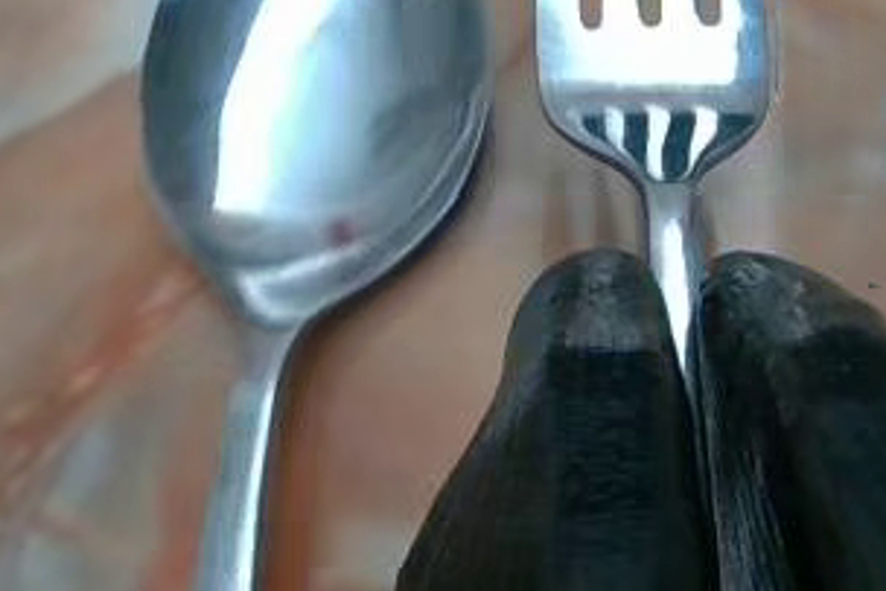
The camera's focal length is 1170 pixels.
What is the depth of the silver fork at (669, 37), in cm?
13.6
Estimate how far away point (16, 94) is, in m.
0.14
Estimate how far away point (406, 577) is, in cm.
8.2
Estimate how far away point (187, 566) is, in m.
0.10
